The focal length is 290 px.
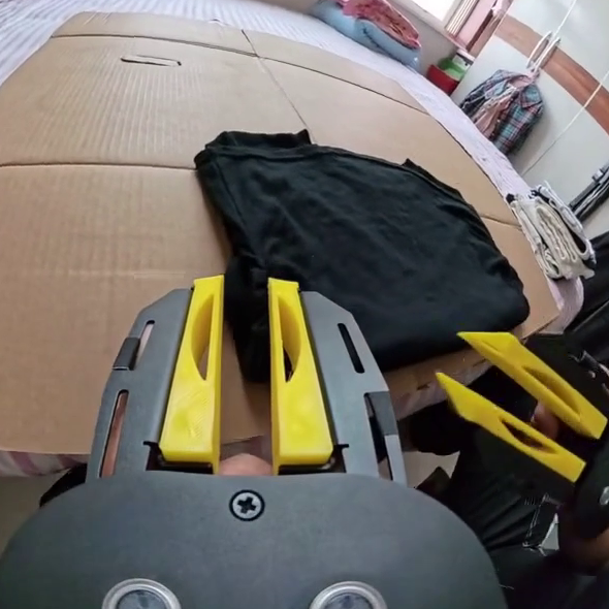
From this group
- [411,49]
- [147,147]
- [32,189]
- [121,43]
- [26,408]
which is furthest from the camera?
[411,49]

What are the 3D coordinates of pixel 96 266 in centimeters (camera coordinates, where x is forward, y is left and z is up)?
(37.7, 32.5, 5.8)

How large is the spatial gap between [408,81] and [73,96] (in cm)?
311.1

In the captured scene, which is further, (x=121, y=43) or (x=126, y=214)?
(x=121, y=43)

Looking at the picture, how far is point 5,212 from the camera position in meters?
0.316

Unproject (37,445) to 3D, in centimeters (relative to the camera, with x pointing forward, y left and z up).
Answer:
(23.8, 32.2, -19.1)

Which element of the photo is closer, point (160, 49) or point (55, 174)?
point (55, 174)

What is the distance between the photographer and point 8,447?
8.39 inches

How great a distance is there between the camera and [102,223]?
0.409 m

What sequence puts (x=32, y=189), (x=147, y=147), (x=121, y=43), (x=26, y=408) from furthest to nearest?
1. (x=121, y=43)
2. (x=147, y=147)
3. (x=32, y=189)
4. (x=26, y=408)

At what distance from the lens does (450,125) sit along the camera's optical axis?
2.115m

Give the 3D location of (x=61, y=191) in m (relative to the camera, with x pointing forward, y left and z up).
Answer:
(0.390, 0.448, 0.214)

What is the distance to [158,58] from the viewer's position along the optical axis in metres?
0.769

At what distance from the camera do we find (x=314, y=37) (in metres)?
1.944

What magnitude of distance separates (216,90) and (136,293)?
0.809 m

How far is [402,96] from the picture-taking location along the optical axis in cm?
174.7

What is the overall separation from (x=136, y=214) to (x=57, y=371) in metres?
0.308

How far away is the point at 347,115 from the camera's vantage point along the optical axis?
1105 mm

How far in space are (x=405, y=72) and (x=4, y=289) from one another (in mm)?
3885

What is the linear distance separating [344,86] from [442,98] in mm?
2309

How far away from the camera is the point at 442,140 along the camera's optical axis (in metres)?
1.577

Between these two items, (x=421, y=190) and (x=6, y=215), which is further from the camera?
(x=421, y=190)

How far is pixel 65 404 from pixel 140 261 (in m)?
0.252
